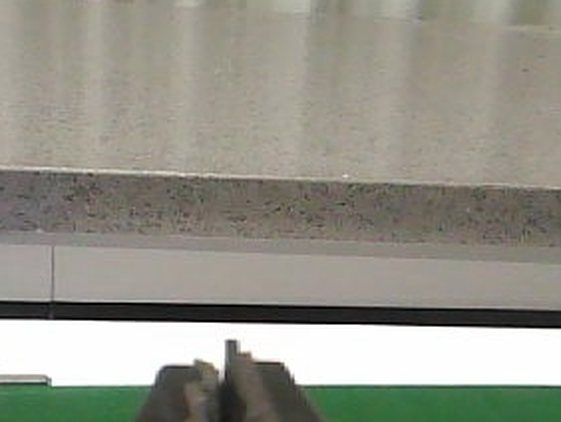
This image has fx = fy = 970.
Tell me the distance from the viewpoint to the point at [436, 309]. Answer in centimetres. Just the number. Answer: 63
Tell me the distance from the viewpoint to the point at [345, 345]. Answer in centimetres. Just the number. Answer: 57
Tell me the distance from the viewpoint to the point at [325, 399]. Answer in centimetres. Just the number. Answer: 39
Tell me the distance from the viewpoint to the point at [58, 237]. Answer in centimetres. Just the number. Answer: 56
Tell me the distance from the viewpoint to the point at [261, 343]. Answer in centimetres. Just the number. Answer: 57
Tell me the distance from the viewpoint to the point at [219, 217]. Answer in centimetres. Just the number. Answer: 57
